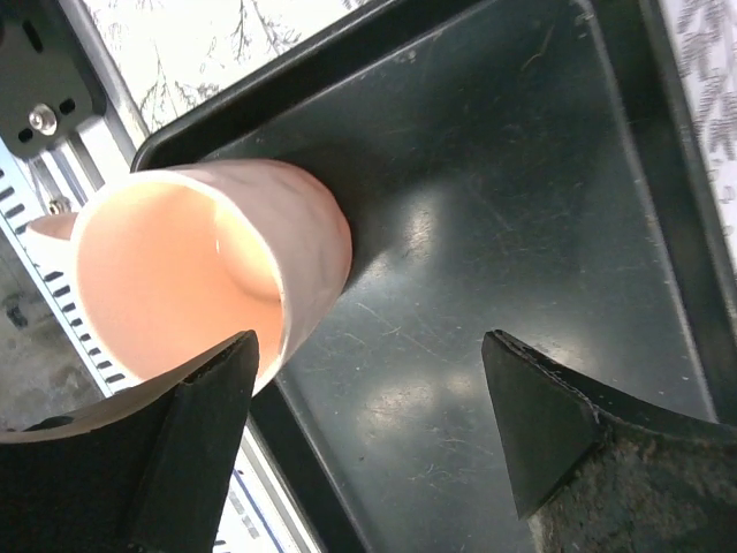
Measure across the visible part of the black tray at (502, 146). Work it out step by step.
Physical span ≈ 20.3 cm
Opposite edges: (301, 349), (699, 158)
Apparent span = √((699 − 301)² + (349 − 158)²) = 441 px
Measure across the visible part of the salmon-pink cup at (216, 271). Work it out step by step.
Physical span ≈ 7.8 cm
Opposite edges: (140, 173), (285, 360)
Apparent span = √((285 − 140)² + (360 − 173)²) = 237 px
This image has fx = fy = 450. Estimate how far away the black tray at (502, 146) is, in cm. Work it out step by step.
Depth = focal length × physical span / apparent span = 450 × 20.3 / 441 = 20.7 cm
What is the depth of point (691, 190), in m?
0.17
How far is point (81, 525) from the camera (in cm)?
6.3
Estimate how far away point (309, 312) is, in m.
0.17
